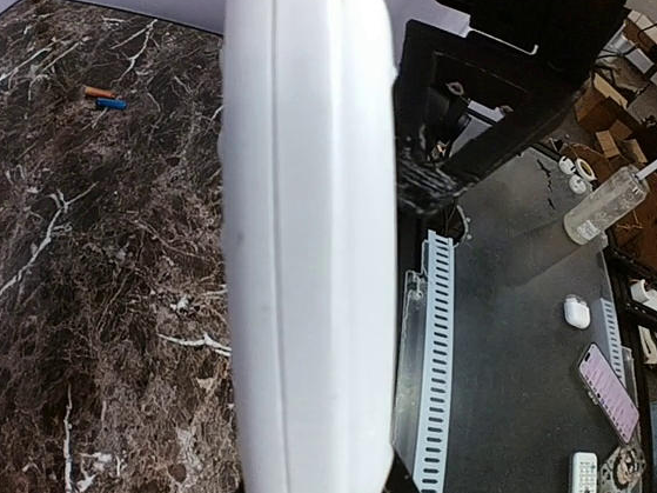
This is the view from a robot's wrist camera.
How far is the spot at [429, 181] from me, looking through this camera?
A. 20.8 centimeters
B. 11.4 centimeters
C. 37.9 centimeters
B. 11.4 centimeters
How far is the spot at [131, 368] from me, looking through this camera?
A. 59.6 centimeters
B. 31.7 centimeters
B. 31.7 centimeters
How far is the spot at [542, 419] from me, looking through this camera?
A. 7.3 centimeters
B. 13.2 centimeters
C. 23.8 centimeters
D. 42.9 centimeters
D. 42.9 centimeters
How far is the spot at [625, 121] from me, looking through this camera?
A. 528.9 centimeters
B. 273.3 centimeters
B. 273.3 centimeters
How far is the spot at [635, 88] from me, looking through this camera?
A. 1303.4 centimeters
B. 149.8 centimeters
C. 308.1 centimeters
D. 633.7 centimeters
C. 308.1 centimeters
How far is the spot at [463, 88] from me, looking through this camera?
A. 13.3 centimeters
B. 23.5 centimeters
A. 13.3 centimeters
